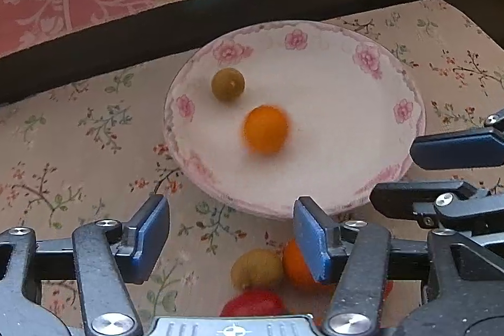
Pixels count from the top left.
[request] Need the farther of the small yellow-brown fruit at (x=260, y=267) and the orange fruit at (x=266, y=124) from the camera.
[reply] The orange fruit.
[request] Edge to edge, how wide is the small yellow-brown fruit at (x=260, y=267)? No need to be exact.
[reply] Around 28 mm.
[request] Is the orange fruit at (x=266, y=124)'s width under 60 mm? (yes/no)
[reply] Yes.
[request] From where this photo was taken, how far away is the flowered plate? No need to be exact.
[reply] Around 298 mm.
